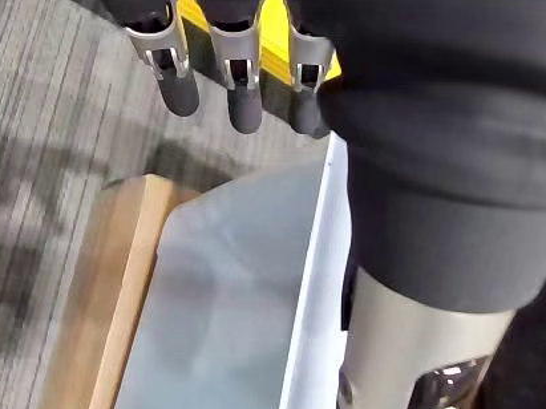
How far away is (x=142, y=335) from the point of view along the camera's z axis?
0.493 m

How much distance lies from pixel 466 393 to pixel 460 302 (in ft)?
0.079

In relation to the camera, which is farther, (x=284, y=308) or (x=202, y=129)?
(x=202, y=129)

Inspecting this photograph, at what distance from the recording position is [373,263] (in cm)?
6.7

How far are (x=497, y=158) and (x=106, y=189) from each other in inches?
24.33

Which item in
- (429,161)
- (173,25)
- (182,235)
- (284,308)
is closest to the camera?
(429,161)

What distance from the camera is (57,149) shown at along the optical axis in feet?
1.894

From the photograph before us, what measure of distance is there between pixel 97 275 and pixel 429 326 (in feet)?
1.934

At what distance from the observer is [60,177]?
576mm

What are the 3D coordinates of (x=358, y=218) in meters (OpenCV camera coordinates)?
(0.015, 0.002, 0.068)

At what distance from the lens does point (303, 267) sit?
0.909ft

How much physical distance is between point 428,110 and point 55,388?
0.626 meters

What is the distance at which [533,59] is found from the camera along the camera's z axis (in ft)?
0.137

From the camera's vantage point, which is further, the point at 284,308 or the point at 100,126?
the point at 100,126

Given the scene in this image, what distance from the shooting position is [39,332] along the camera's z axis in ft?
1.800

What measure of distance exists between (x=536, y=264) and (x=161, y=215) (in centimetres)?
52.1

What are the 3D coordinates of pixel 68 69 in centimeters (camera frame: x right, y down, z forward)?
(-28.2, -18.9, 58.9)

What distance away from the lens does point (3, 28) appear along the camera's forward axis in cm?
55.0

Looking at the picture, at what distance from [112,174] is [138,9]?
54.0cm

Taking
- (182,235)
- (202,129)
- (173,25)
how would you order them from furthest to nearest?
(202,129), (182,235), (173,25)

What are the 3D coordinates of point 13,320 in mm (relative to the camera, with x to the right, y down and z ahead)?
(-309, 139, 537)

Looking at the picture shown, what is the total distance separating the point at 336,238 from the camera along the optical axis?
0.844 ft

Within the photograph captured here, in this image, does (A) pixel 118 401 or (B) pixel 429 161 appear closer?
(B) pixel 429 161
